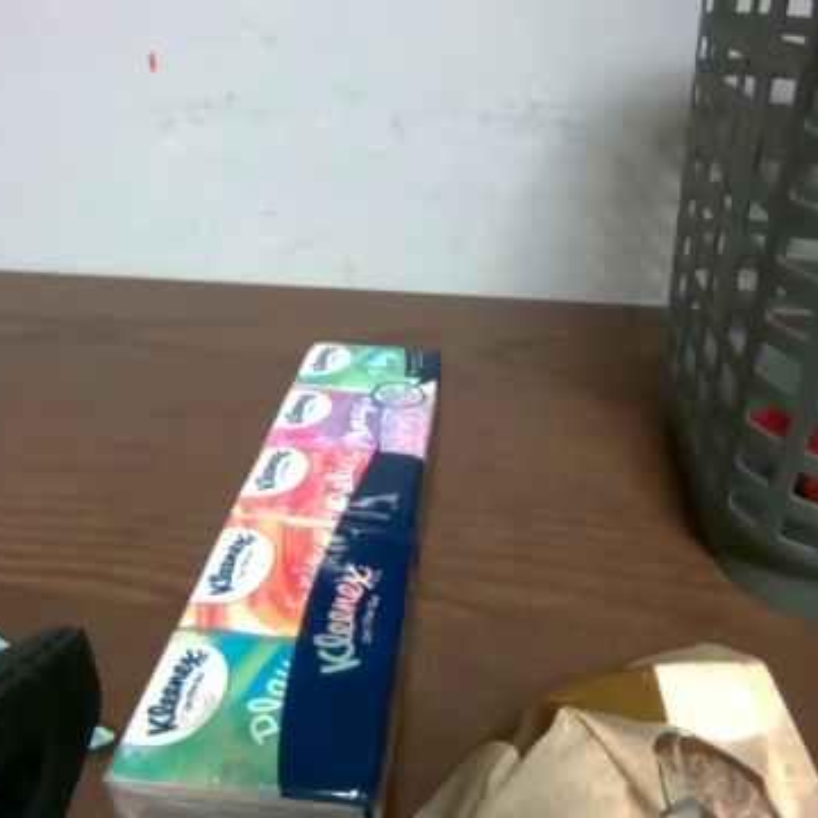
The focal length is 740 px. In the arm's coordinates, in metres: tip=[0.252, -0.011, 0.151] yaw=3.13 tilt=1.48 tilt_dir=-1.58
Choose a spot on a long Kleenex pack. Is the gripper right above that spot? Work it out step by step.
Long Kleenex pack: at (255, 735)
Spot straight below the gripper: below the picture
Offset right in the picture: about -0.047 m
Offset up in the picture: about 0.066 m
Picture right, in the arm's axes = (cos(yaw), sin(yaw)) = (cos(3.13), sin(3.13)) = (-1.000, 0.012)
Picture up, in the arm's axes = (-sin(yaw), cos(yaw)) = (-0.012, -1.000)
Move = offset right * picture right + offset up * picture up = -0.047 * (-1.000, 0.012) + 0.066 * (-0.012, -1.000) = (0.046, -0.067) m
New position = tip + move = (0.252, -0.011) + (0.046, -0.067) = (0.298, -0.078) m
Length of the move = sqrt(0.046^2 + (-0.067)^2) = 0.081 m
Lined up (within 0.02 m)? 0.081 >= 0.02, so no
